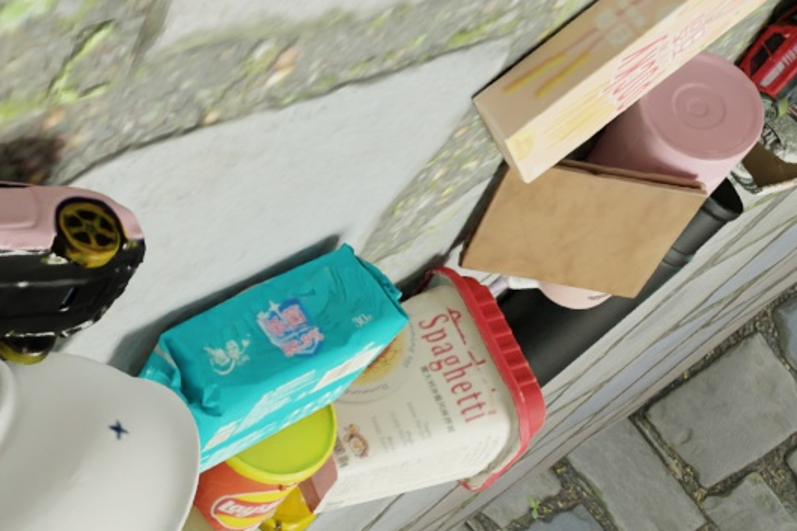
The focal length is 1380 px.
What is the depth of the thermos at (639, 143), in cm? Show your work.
Opposite edges: (737, 66), (549, 293)
Real span across the view ≈ 16.5 cm
Span in the image = √((737 - 549)² + (293 - 66)²) = 295 px
Distance = focal length · real span / span in the image = 1380 · 16.5 / 295 = 77.2 cm
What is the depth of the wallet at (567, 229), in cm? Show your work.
Opposite edges: (460, 265), (705, 193)
Real span across the view ≈ 13.5 cm
Span in the image = √((705 - 460)² + (265 - 193)²) = 255 px
Distance = focal length · real span / span in the image = 1380 · 13.5 / 255 = 73.1 cm
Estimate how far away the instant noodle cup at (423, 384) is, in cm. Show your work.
Opposite edges: (476, 280), (313, 512)
Real span across the view ≈ 16.0 cm
Span in the image = √((476 - 313)² + (512 - 280)²) = 284 px
Distance = focal length · real span / span in the image = 1380 · 16.0 / 284 = 77.7 cm
